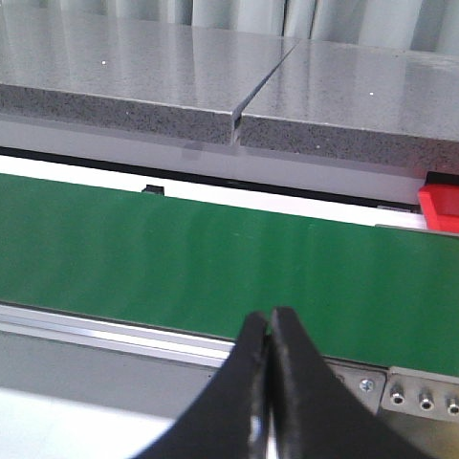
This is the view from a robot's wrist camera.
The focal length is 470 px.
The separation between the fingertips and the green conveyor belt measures 197 mm.
